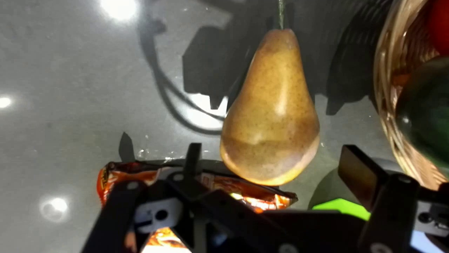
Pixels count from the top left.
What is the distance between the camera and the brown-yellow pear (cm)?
15.8
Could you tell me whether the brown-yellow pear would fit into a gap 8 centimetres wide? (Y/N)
Y
